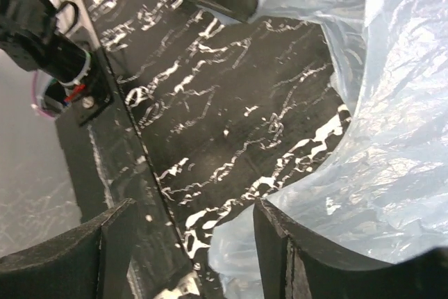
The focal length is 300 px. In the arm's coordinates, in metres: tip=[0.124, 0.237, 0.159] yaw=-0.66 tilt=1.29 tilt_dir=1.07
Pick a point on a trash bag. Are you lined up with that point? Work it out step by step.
Trash bag: at (402, 195)
Where the gripper would land if lowered straight down: (275, 242)
Gap right in the image ≈ 0.101 m
Gap up in the image ≈ 0.019 m
Image right, in the arm's axes = (cos(yaw), sin(yaw)) = (cos(-0.66), sin(-0.66)) = (0.790, -0.613)
Image up, in the arm's axes = (-sin(yaw), cos(yaw)) = (0.613, 0.790)
Move = gap right · image right + gap up · image up = 0.101 · (0.790, -0.613) + 0.019 · (0.613, 0.790) = (0.091, -0.047) m
New position = tip + move = (0.124, 0.237) + (0.091, -0.047) = (0.215, 0.190) m
Length of the move = √(0.091² + (-0.047)²) = 0.102 m
Lined up (within 0.02 m)? 0.102 ≥ 0.02, so no
